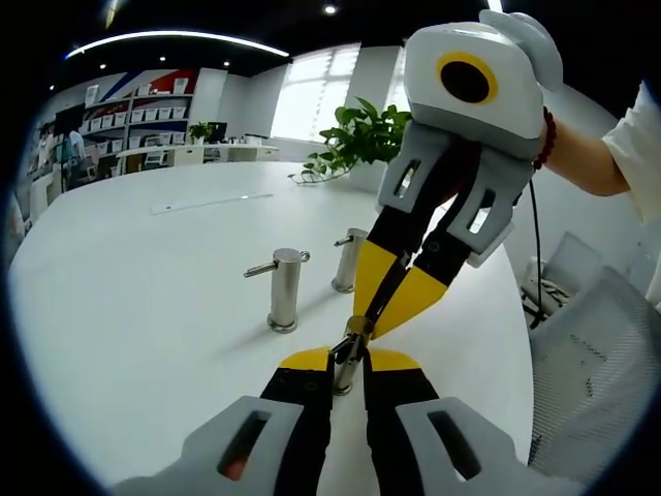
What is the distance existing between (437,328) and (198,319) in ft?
0.737

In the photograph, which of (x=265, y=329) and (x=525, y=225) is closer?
(x=265, y=329)

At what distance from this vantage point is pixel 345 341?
4.22 inches

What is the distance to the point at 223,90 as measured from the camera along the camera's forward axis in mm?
3473

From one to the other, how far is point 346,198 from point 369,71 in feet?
9.189

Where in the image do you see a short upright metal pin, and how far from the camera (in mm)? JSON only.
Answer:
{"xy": [345, 367], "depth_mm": 115}

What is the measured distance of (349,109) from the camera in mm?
690

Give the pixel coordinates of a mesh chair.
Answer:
(599, 351)

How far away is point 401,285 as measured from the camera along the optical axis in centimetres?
10.3

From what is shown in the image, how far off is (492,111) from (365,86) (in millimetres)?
3115

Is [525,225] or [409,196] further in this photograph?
[525,225]

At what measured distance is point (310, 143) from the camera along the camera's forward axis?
10.356 feet

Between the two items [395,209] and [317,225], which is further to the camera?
[317,225]

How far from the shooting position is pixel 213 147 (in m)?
2.451

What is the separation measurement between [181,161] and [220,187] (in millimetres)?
2477

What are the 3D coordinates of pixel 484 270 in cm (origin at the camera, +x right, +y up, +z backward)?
(28.7, -3.8, -38.2)

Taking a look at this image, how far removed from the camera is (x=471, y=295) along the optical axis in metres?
0.280

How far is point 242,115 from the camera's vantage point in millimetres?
4142

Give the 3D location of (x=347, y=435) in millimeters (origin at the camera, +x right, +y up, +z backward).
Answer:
(1, -109, -95)
